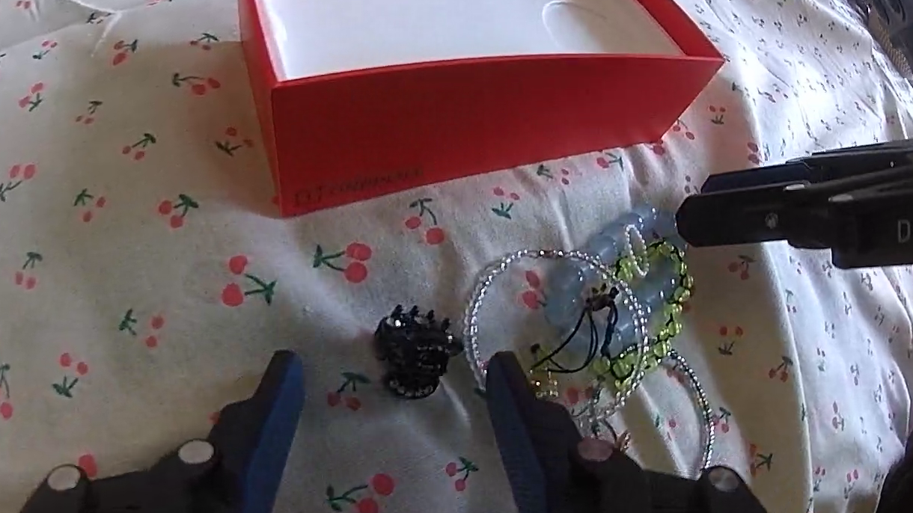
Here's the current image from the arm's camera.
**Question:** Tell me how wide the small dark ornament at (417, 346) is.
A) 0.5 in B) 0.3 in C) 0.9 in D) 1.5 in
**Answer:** C

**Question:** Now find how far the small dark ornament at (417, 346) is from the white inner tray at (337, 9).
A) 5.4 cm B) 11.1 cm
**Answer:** B

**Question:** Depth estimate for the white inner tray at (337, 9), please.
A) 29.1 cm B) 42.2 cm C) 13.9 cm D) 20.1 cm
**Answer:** C

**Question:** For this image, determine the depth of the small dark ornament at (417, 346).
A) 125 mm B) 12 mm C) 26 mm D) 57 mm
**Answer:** A

